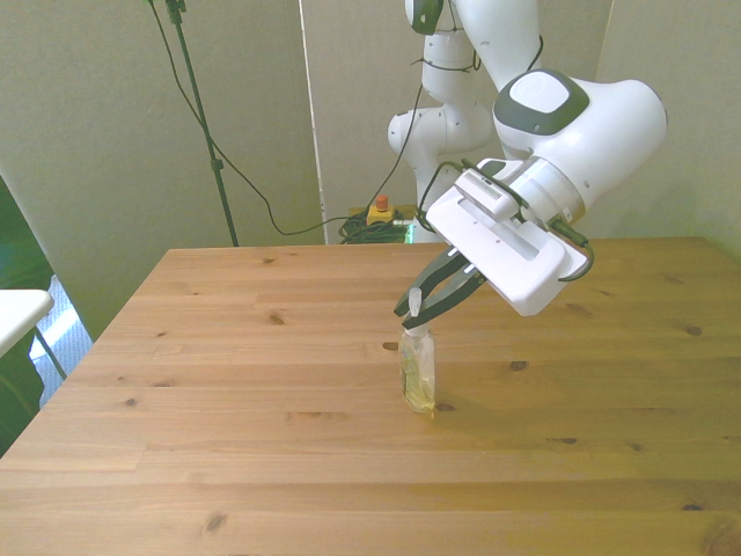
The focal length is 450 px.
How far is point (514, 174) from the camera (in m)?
0.49
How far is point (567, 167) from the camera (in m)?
0.46
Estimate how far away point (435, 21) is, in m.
0.77
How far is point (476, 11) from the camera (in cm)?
62.0
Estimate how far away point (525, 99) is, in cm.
49.6
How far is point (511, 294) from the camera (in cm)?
43.5
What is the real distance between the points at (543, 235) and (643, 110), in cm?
15.7
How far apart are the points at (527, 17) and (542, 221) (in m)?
0.33
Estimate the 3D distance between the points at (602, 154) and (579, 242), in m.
0.09
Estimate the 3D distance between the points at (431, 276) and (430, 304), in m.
0.04
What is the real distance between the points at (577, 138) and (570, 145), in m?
0.009
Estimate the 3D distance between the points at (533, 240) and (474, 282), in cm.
7.4
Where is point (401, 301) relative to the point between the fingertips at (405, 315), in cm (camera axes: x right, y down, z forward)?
-0.5, -1.6, 0.1
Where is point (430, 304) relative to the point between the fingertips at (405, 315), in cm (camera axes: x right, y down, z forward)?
2.5, -1.5, -2.4
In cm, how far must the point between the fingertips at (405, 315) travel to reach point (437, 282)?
5.2
